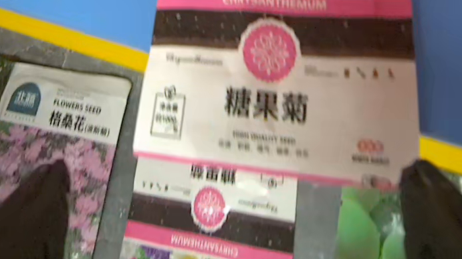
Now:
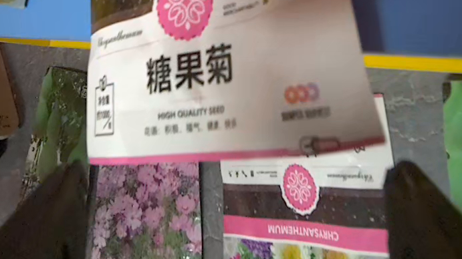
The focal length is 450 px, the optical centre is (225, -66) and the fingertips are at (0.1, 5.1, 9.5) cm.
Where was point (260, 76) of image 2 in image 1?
[334, 126]
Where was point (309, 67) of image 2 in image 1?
[377, 130]
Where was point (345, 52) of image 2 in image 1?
[408, 128]
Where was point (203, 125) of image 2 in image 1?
[273, 149]
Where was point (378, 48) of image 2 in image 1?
[424, 130]
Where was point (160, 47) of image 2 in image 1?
[240, 80]
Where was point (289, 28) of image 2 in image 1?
[363, 100]
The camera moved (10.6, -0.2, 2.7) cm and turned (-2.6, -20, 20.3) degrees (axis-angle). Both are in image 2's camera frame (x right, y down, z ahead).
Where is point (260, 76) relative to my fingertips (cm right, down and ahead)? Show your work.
Match in image 1: (334, 126)
Lens distortion: small
Corrected for the turn = (334, 126) rotated by (2.6, 20, -20.3) degrees = (590, 48)
Shift in x = 590 − 260 = 330 px
Pixels from centre = 590 − 225 = 365 px
Depth = (focal length × move right − pixels from centre × move ahead) ÷ shift = (450 × 10.6 − 365 × 2.7) ÷ 330 = (4770 − 985.5) ÷ 330 = 3784.5 ÷ 330 = 11.5 cm
Right of the camera ≈ 0.9 cm
Down from the camera ≈ 3.4 cm
Offset = (right, down, depth) − fingertips = (0.9, 3.4, 11.5) − (0.1, 5.1, 9.5) = (0.8, -1.7, 2.0) cm
If I closed now, would that point be between the fingertips? no
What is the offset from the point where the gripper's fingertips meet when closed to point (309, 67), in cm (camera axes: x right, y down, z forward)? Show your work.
Match in image 1: (377, 130)
Lens distortion: small
Corrected for the turn = (377, 130) rotated by (2.6, 20, -20.3) degrees = (652, 40)
Shift in x = 652 − 309 = 343 px
Pixels from centre = 652 − 225 = 427 px
Depth = (focal length × move right − pixels from centre × move ahead) ÷ shift = (450 × 10.6 − 427 × 2.7) ÷ 343 = (4770 − 1152.9) ÷ 343 = 3617.1 ÷ 343 = 10.5 cm
Right of the camera ≈ 2.0 cm
Down from the camera ≈ 2.9 cm
Offset = (right, down, depth) − fingertips = (2.0, 2.9, 10.5) − (0.1, 5.1, 9.5) = (1.9, -2.2, 1.0) cm
If I closed now, would that point be between the fingertips? no
